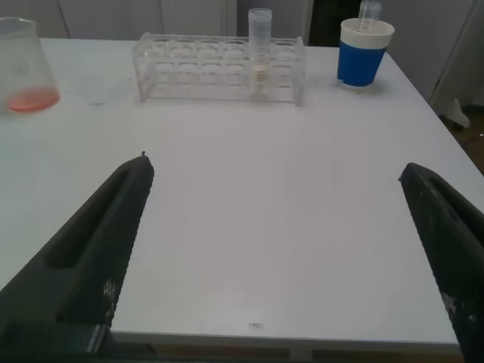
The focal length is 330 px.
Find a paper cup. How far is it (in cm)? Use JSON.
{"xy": [363, 45], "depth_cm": 47.4}
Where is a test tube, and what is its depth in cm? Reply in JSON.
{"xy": [262, 71], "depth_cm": 45.4}
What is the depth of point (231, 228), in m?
0.31
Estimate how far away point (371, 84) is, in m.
0.54
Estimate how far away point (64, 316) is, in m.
0.06
